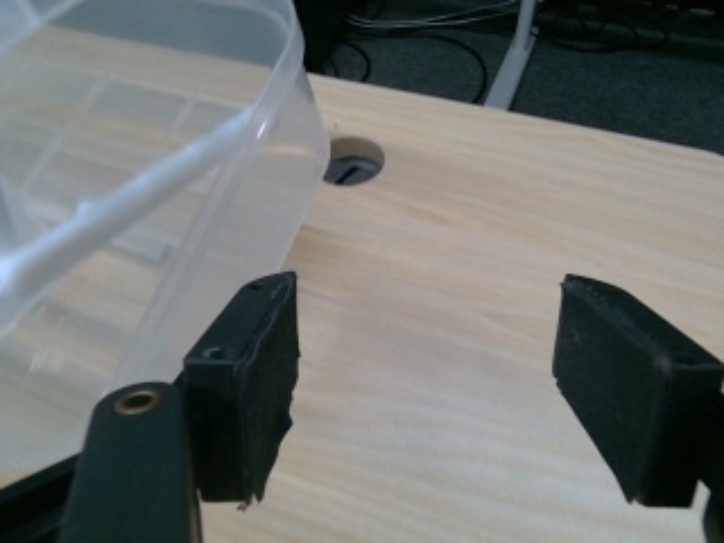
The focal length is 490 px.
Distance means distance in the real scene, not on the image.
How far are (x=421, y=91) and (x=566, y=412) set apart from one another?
1.369 meters

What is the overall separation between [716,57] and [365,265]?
1736 millimetres

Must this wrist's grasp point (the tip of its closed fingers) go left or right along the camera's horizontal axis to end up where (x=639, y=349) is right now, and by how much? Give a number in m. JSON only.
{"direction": "right", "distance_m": 0.028}

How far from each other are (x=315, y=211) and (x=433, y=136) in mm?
103

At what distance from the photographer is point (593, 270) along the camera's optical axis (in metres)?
0.272

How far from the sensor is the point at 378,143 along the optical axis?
1.136ft

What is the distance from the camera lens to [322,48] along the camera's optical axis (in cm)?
148.7

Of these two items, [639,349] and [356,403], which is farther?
[356,403]

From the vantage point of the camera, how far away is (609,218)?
0.958ft

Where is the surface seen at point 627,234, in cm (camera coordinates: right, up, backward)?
(15.7, 2.2, -28.4)

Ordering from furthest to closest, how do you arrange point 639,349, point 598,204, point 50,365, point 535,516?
1. point 598,204
2. point 50,365
3. point 535,516
4. point 639,349

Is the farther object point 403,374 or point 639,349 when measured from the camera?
point 403,374

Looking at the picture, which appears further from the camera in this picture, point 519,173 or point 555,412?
point 519,173

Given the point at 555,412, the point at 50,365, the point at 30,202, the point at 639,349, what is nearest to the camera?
the point at 639,349

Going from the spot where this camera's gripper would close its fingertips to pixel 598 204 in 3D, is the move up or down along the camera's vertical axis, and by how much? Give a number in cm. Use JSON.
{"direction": "up", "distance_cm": 4.8}

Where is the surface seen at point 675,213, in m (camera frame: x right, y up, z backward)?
(0.191, 0.035, -0.291)

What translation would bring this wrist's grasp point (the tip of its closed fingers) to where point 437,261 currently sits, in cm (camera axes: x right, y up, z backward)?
(3.1, 1.2, -17.2)

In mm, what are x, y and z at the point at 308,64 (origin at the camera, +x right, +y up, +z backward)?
(-153, 602, -1433)

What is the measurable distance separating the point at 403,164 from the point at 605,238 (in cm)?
13.6

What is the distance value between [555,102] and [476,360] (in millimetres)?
1370

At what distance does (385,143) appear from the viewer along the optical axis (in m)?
0.346

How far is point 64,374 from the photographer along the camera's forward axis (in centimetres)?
26.1

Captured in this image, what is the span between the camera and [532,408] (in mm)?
231

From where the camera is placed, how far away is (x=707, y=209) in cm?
29.1

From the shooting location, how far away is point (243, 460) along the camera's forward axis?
0.071 m

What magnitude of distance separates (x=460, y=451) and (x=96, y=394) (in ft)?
0.601

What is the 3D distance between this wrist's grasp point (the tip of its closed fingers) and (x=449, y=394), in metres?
0.140
